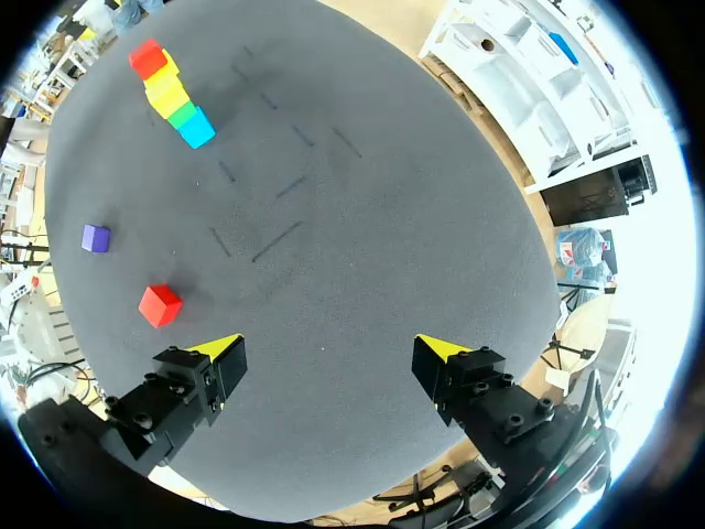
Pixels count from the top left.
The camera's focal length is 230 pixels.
lens-to-point at 530,212 distance (centimeters): 24
true distance the point at 396,346 to the point at 198,215 (centimeters): 24
the point at 198,215 range from camera (centimeters): 20
the point at 396,346 depth (from camera) (centimeters): 22
the point at 512,164 camera range (centimeters): 104
